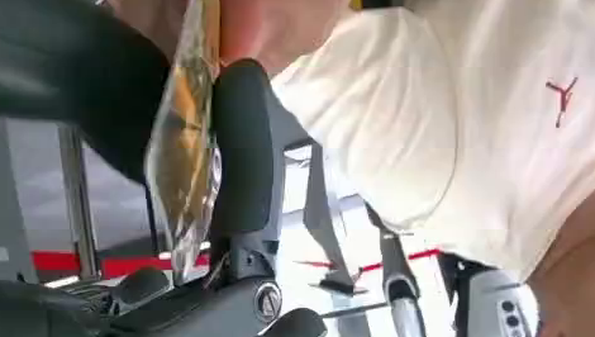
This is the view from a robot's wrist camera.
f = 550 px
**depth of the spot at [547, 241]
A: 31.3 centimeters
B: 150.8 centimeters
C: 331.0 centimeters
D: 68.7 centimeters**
D

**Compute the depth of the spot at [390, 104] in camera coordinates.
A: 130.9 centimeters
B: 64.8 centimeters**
B

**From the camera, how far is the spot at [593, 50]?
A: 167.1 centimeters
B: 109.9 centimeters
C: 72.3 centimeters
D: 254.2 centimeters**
C

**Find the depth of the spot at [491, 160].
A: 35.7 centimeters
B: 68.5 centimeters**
B

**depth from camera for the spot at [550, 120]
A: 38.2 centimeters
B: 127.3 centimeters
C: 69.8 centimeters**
C

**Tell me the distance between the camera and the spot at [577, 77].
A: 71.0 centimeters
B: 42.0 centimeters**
A

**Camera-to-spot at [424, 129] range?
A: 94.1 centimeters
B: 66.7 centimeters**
B

